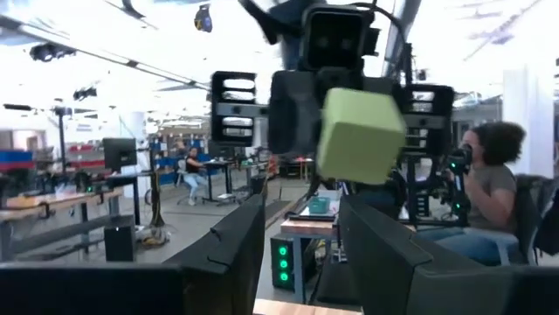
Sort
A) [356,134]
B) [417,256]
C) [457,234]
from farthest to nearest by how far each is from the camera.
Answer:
[457,234]
[356,134]
[417,256]

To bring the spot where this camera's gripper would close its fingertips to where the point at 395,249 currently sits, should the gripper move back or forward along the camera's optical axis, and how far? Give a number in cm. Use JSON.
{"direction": "back", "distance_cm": 4.2}

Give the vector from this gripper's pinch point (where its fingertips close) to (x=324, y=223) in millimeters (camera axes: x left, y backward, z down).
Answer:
(-264, -1692, 385)

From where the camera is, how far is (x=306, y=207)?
222.3 cm

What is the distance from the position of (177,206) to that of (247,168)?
1.748 metres

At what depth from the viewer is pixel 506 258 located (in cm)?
152.4

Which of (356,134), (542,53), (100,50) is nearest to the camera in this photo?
(356,134)

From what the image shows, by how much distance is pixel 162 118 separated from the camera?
5.715 meters

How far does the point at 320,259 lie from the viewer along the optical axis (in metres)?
2.908

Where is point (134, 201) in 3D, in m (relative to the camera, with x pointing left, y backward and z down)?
(2.281, -4.383, 0.648)

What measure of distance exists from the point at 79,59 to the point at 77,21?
44.44 inches

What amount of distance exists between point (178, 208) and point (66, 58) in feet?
10.926

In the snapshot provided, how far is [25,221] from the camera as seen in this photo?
10.257 feet

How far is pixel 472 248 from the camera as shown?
1.583 m

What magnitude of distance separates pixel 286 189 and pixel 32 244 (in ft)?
15.267

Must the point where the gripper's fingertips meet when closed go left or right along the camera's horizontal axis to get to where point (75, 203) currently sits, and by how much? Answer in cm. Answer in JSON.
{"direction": "left", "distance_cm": 240.2}

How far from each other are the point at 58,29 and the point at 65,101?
1.307m

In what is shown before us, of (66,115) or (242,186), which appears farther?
(242,186)

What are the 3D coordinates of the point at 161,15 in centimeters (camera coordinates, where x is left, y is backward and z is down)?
(167.6, -390.9, -201.4)

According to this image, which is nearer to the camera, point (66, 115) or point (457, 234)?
point (457, 234)

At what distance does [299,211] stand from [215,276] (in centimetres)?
211.2

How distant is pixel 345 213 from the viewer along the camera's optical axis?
98mm

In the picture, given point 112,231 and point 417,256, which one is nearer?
point 417,256

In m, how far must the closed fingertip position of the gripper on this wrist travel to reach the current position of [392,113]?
0.056

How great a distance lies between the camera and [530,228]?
5.277ft

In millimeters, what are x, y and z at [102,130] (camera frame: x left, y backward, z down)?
(3305, -5189, -539)

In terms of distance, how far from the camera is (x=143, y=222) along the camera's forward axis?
4470mm
